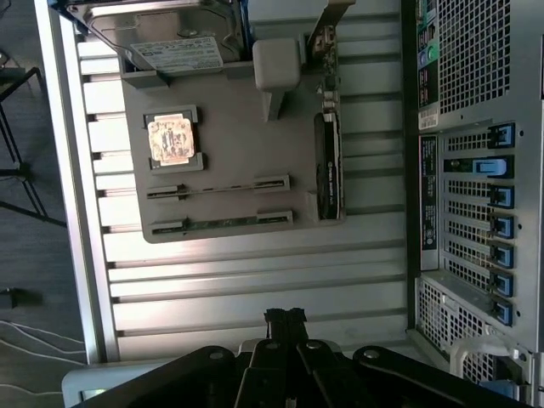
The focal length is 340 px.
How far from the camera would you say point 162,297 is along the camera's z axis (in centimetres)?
37.3

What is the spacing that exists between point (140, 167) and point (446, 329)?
343 mm

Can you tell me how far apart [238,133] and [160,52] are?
0.358ft

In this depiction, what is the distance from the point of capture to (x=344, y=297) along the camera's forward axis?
37.5cm

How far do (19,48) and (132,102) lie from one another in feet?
3.809

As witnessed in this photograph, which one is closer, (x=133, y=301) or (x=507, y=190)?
(x=507, y=190)

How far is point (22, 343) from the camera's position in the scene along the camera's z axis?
126.2 cm

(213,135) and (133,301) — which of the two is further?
(133,301)

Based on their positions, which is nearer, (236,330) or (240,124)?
(240,124)

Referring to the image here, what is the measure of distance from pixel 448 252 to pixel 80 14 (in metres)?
0.365

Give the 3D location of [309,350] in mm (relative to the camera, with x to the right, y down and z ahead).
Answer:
(12, 44, 103)

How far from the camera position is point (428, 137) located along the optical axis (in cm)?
34.1

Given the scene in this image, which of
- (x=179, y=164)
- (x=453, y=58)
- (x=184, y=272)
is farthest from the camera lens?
(x=184, y=272)

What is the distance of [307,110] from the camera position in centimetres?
34.4

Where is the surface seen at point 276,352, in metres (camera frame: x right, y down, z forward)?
(0.002, 0.043, 0.100)

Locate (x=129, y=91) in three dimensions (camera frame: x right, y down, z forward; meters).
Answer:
(-0.145, -0.119, 0.340)

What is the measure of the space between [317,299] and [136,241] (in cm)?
21.0

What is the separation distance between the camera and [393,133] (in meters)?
0.357

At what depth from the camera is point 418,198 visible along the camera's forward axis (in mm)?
350

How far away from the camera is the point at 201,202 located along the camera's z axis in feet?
1.156

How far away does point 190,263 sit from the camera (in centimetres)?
36.8

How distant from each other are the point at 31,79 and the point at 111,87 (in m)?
1.089

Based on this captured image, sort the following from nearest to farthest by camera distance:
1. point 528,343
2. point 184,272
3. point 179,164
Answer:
point 528,343 → point 179,164 → point 184,272
